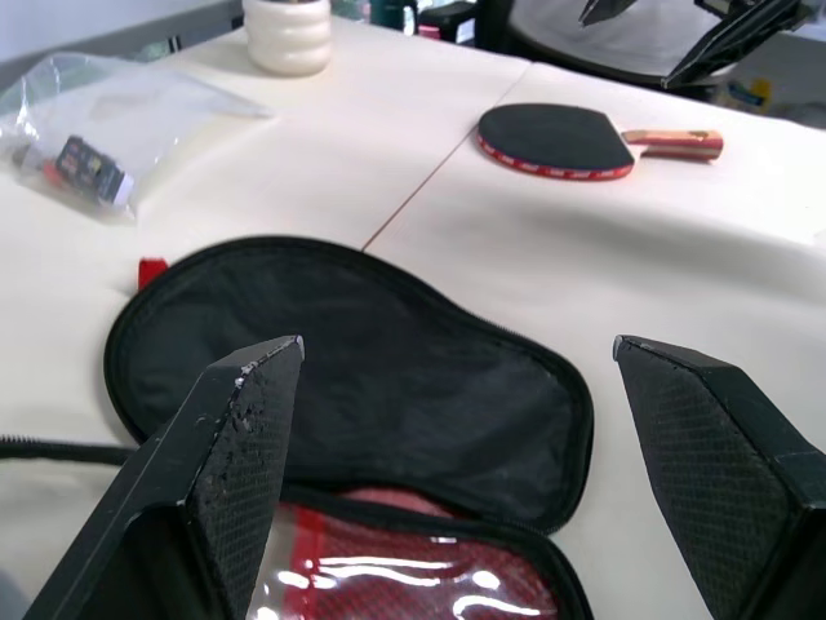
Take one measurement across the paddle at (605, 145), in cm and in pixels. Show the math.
Real size ~ 26.1 cm
Opposite edges: (478, 135), (719, 154)
Size in pixels = sqrt((719 - 478)**2 + (154 - 135)**2) = 242 px
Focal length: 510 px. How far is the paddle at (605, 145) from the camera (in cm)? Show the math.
Distance from the camera = focal length * real size / size in pixels = 510 * 26.1 / 242 = 55.0 cm
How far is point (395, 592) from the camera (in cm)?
21.0
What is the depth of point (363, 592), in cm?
20.8
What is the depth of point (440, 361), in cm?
29.7
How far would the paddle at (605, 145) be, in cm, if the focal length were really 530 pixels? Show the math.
Distance from the camera = focal length * real size / size in pixels = 530 * 26.1 / 242 = 57.2 cm
